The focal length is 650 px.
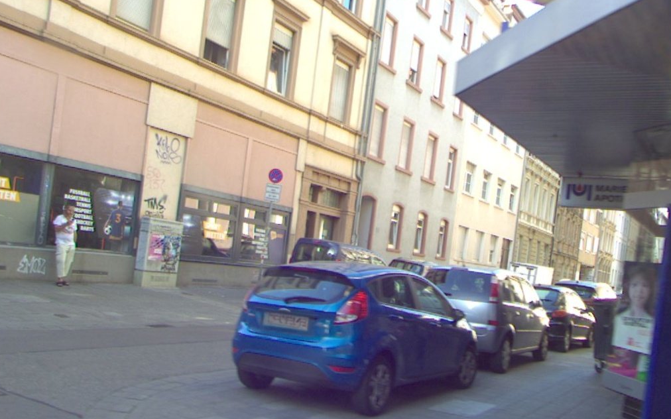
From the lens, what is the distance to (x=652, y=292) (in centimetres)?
606

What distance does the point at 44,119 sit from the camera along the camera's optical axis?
14.0 meters

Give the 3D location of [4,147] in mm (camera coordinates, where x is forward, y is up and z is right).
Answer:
(13314, 1174, -6619)

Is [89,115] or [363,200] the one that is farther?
[363,200]

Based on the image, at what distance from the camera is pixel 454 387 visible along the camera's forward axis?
837cm

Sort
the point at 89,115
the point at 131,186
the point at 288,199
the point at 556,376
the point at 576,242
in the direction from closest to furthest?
1. the point at 556,376
2. the point at 89,115
3. the point at 131,186
4. the point at 288,199
5. the point at 576,242

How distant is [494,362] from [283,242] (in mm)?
12197

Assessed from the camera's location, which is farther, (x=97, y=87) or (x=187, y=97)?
(x=187, y=97)

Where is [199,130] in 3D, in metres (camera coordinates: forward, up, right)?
(17.82, 2.02, -3.64)

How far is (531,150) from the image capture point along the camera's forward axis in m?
8.20

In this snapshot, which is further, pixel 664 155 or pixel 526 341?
pixel 526 341

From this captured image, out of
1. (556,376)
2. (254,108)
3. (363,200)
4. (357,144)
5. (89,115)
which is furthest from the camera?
(363,200)

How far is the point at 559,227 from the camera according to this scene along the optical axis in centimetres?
5270

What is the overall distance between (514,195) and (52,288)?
1338 inches

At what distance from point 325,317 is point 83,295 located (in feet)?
28.7

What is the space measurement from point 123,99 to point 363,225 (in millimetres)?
13036

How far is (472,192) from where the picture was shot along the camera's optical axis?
35.8m

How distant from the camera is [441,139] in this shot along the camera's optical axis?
3136 centimetres

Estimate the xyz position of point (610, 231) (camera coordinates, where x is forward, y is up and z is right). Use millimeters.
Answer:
(72440, -2444, 30663)

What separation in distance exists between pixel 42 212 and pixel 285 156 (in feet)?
28.3

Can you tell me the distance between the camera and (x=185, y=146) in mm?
17454

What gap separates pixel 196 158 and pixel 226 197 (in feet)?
5.15

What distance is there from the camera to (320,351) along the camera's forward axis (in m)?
6.10
